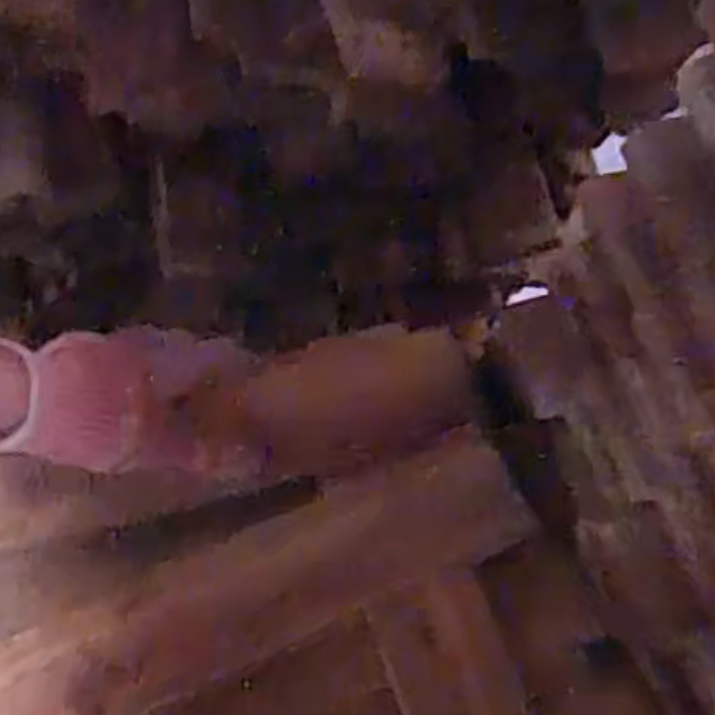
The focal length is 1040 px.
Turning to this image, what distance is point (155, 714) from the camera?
513 mm

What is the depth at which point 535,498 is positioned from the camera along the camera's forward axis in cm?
57.0

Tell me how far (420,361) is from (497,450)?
2.42 inches

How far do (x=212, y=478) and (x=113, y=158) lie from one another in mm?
244

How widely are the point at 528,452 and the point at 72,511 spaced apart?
24.3cm

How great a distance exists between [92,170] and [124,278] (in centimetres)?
9.5

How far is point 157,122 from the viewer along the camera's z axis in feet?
2.146

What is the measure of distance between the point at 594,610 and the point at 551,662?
3.4 centimetres

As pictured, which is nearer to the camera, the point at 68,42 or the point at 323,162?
the point at 68,42

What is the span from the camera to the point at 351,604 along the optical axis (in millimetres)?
559

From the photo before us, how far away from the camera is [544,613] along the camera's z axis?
1.828ft

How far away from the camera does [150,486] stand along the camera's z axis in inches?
21.45

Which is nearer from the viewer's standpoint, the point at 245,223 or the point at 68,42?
the point at 68,42

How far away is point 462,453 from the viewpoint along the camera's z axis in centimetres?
58.1

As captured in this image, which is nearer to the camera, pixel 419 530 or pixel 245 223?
pixel 419 530

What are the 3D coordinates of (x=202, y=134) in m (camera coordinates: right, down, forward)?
(-0.102, -0.146, 0.665)

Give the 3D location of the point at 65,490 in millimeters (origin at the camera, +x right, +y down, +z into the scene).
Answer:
(-156, 71, 541)

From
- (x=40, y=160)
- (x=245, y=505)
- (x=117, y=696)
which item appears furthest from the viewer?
(x=40, y=160)

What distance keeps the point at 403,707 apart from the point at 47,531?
0.658 feet

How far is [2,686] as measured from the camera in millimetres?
490

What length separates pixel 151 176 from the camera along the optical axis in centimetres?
68.6

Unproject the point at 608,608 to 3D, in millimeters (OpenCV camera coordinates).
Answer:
(119, 121, 545)

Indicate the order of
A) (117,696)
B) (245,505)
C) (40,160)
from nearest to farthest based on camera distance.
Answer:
(117,696) < (245,505) < (40,160)
